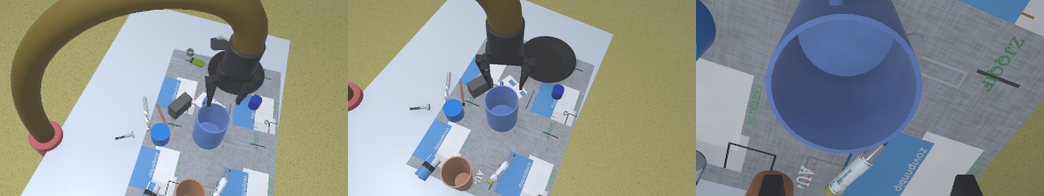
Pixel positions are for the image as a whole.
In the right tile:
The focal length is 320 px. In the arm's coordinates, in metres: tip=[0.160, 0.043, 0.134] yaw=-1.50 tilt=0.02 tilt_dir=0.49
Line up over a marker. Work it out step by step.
Marker: pixel (852, 172)
Spot straight below the gripper: (858, 33)
Gap right in the picture ≈ -0.003 m
Gap up in the picture ≈ -0.147 m
Picture right, in the arm's axes = (cos(yaw), sin(yaw)) = (cos(-1.50), sin(-1.50)) = (0.071, -0.997)
Picture up, in the arm's axes = (-sin(yaw), cos(yaw)) = (0.997, 0.071)
Move = gap right × picture right + gap up × picture up = -0.003 × (0.071, -0.997) + (-0.147) × (0.997, 0.071) = (-0.147, -0.007) m
New position = tip + move = (0.160, 0.043) + (-0.147, -0.007) = (0.013, 0.036) m
Length of the move = √((-0.147)² + (-0.007)²) = 0.147 m
Lined up to begin with (within 0.02 m)? 0.147 ≥ 0.02, so no
